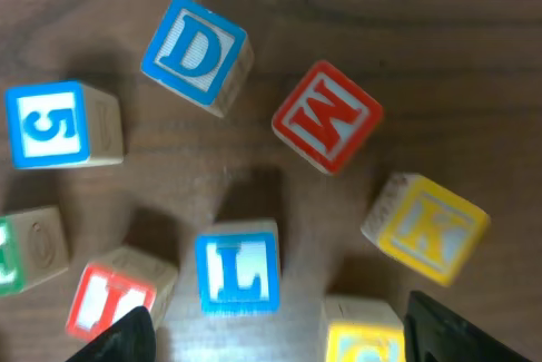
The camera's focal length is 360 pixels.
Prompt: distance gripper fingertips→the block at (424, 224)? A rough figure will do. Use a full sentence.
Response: Right now, the block at (424, 224) is 7 centimetres from the gripper tips.

